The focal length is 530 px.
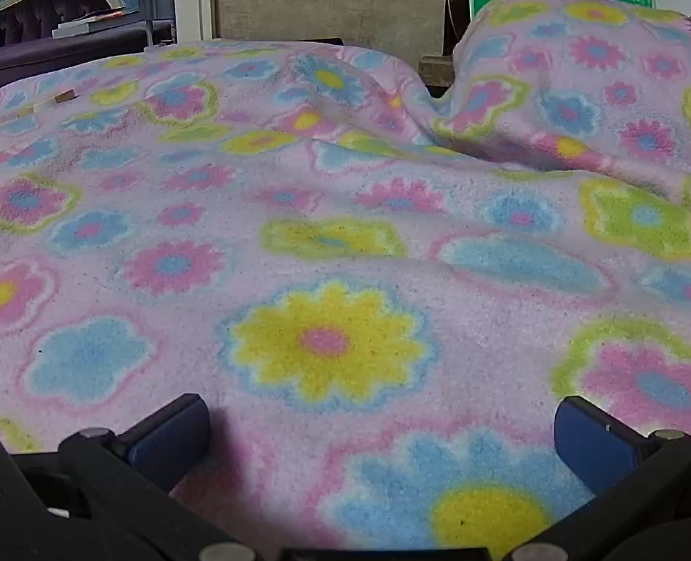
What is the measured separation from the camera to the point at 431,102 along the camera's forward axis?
0.445m

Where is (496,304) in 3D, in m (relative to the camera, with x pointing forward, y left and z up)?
(0.184, -0.053, -0.008)

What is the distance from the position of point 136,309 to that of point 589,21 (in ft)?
1.389

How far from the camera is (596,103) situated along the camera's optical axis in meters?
0.361

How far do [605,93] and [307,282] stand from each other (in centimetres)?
30.2

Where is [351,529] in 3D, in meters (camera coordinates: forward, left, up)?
(0.123, -0.001, -0.062)

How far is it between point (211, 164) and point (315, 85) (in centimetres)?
19.2

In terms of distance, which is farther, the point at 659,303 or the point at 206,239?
the point at 206,239

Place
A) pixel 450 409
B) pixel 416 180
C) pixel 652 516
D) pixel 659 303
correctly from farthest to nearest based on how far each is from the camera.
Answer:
pixel 416 180
pixel 659 303
pixel 450 409
pixel 652 516

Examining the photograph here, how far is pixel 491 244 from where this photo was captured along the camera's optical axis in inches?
8.80

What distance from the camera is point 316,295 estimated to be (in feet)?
0.649

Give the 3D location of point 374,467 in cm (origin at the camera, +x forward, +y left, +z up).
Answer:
(13.7, -0.7, -5.0)

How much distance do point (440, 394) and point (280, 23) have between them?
69.7cm

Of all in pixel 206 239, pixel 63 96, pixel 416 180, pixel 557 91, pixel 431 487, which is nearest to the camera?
pixel 431 487

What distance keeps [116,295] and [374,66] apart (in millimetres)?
440

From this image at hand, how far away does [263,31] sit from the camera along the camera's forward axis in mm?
719

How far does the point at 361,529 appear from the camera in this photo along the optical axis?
4.82 inches

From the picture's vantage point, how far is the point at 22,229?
27.1 centimetres

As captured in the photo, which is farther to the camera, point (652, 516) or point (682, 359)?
point (682, 359)

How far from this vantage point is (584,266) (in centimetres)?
21.3

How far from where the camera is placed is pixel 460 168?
28.2 centimetres

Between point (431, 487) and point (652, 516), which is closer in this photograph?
point (652, 516)

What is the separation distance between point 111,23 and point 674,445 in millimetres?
1541
